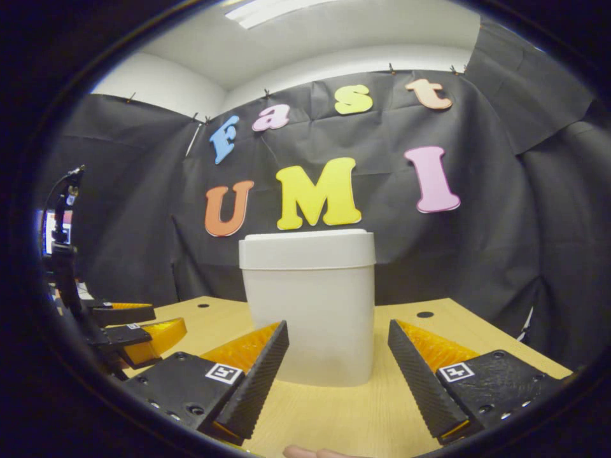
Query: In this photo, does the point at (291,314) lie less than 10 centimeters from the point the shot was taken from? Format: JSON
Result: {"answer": false}
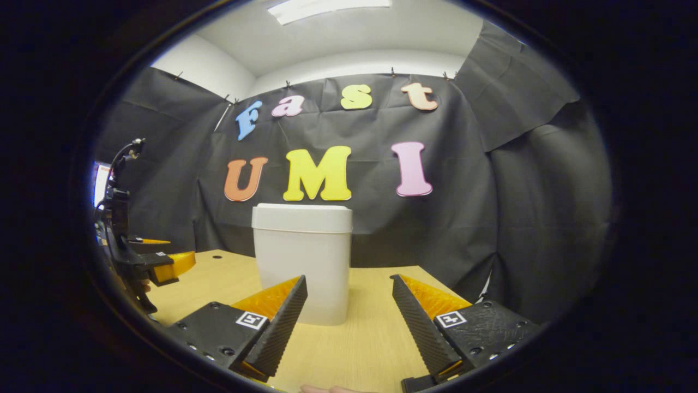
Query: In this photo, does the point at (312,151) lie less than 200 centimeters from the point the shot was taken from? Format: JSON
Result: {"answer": true}
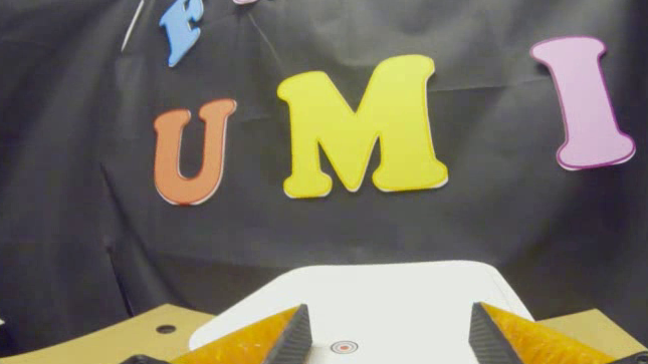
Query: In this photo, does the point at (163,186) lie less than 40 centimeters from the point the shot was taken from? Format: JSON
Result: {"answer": false}
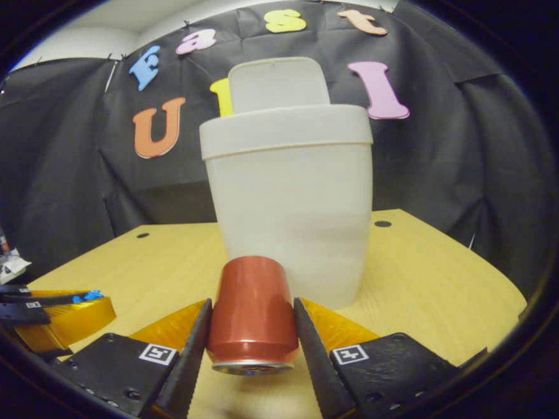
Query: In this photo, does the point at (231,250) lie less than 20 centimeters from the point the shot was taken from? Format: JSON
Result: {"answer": false}
